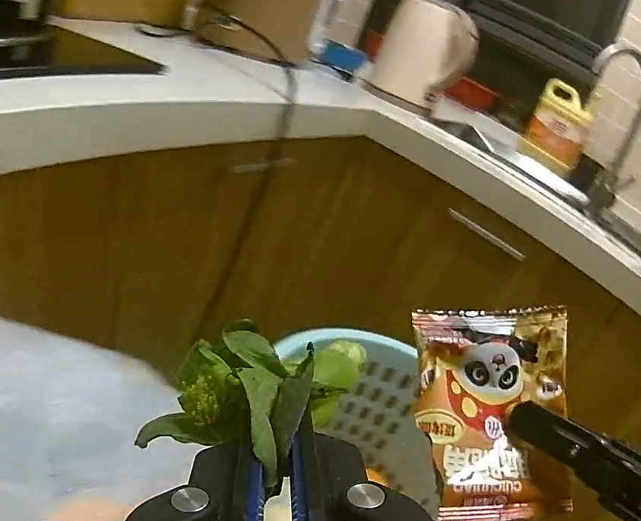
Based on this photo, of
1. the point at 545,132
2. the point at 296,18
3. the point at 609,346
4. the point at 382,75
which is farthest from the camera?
the point at 545,132

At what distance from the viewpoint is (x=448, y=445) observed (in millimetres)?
198

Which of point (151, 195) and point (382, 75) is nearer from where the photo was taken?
point (151, 195)

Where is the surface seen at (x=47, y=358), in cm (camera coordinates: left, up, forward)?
(15.9, -5.6, 23.8)

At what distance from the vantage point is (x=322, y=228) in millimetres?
880

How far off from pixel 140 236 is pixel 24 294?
0.486 feet

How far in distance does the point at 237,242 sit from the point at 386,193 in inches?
11.11

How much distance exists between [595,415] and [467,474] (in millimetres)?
653

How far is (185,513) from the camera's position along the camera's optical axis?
0.227 feet

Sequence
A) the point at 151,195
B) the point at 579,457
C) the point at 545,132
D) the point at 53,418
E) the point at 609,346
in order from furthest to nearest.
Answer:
1. the point at 545,132
2. the point at 609,346
3. the point at 151,195
4. the point at 53,418
5. the point at 579,457

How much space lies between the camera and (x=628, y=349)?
0.63m

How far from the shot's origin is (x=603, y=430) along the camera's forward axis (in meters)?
0.67

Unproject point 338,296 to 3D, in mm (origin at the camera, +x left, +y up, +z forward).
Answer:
(-34, -68, 901)

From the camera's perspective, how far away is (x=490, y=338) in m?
0.22

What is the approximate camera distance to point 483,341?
219 mm

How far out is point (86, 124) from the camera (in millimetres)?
334

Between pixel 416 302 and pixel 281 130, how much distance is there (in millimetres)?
406

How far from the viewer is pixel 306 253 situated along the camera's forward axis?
89.4 cm

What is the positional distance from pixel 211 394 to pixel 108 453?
0.13 meters

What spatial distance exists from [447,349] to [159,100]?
325 millimetres

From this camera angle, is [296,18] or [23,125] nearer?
[23,125]

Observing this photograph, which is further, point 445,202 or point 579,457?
point 445,202

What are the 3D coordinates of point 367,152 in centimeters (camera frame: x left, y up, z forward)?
(-8.3, 18.6, 79.4)
